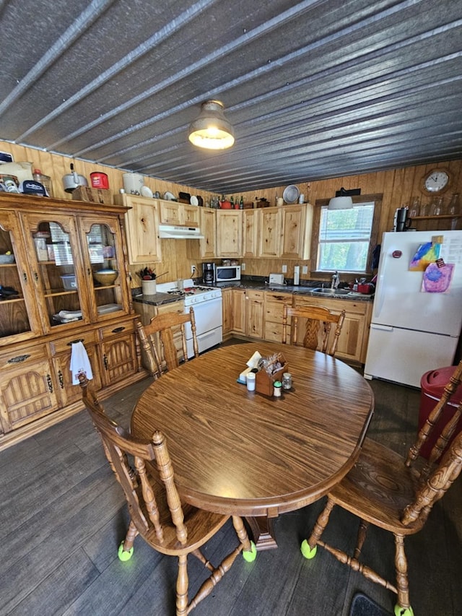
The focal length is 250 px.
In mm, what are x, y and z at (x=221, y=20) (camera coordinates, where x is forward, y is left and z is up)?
(1074, 39, 1237)

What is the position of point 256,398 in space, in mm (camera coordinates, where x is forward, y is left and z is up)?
(1351, -139, -493)

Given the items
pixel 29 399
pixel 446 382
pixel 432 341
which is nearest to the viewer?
pixel 446 382

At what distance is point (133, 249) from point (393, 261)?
291 centimetres

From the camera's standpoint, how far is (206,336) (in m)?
3.69

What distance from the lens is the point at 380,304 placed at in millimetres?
2814

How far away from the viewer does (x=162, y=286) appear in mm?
3676

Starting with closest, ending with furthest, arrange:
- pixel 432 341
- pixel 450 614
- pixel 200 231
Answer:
pixel 450 614 < pixel 432 341 < pixel 200 231

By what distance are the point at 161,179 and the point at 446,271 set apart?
11.7 feet

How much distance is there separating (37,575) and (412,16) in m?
3.10

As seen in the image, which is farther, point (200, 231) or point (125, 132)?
point (200, 231)

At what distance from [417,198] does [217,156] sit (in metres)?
2.47

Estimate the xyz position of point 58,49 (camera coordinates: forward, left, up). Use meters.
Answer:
(1.22, 0.84, 1.27)

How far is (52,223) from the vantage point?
229 cm

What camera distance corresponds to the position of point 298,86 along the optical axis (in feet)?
4.91

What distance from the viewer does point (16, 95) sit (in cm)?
158

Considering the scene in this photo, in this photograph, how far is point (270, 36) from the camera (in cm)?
117

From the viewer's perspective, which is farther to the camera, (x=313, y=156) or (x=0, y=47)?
(x=313, y=156)

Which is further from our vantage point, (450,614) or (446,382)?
(446,382)

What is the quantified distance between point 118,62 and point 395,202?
3.30 m

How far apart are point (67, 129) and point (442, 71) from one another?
8.57 feet

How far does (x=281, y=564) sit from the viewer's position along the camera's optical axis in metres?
1.25

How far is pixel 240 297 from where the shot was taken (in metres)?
4.18
